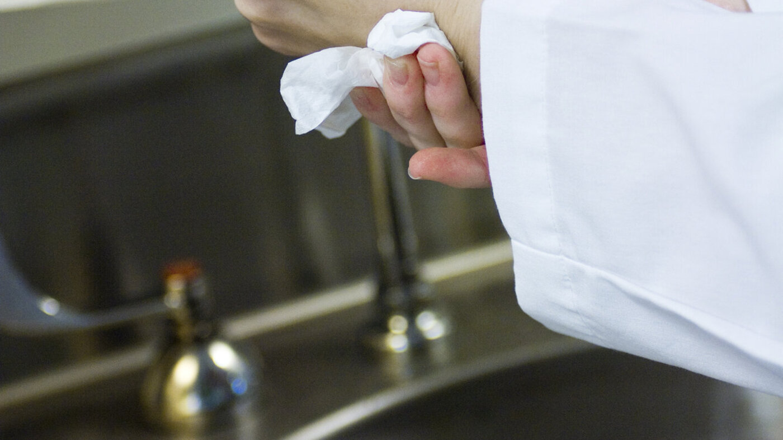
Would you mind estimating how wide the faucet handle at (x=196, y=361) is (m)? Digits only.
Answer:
0.07
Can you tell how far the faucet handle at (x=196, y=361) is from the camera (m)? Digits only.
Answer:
0.80
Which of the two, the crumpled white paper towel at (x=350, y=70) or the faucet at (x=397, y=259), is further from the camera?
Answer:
faucet
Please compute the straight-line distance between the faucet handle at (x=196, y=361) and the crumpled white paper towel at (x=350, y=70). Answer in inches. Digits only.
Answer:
11
